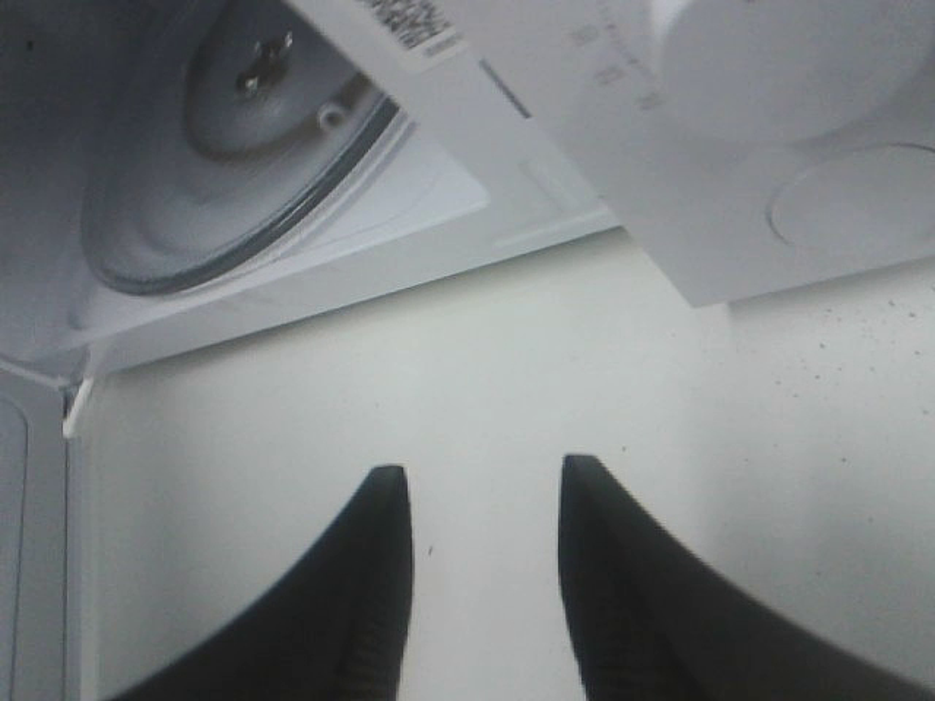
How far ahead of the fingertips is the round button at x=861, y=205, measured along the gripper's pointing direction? About 1.6 inches.
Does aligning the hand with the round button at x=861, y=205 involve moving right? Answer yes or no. Yes.
